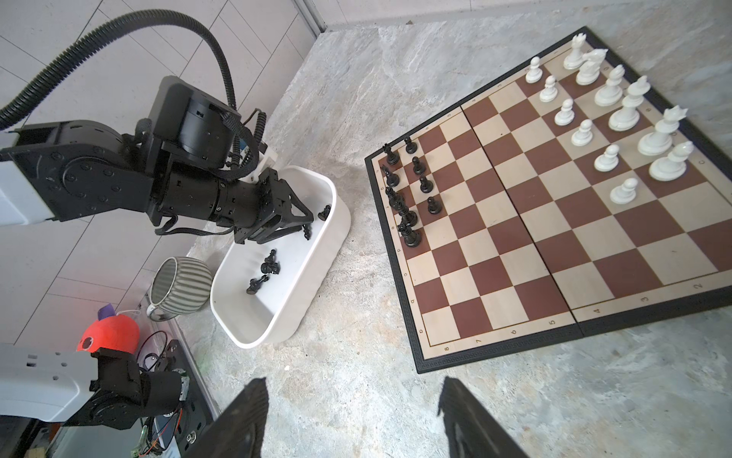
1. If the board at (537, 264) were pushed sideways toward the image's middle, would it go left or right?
left
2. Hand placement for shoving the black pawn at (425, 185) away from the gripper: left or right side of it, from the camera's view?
left
